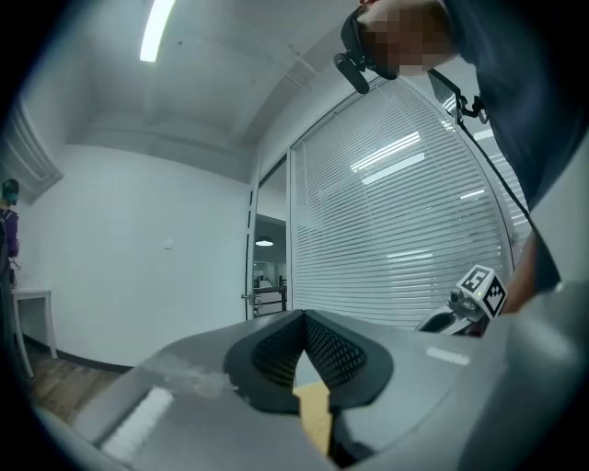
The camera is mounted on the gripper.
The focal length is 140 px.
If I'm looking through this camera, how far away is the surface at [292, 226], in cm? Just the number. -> 101.3
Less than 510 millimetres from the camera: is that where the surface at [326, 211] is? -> no
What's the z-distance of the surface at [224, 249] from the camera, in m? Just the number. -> 1.517
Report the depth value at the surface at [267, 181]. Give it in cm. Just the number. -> 161.5
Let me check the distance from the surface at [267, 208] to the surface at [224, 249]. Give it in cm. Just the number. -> 94.1
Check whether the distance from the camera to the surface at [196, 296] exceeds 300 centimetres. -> no
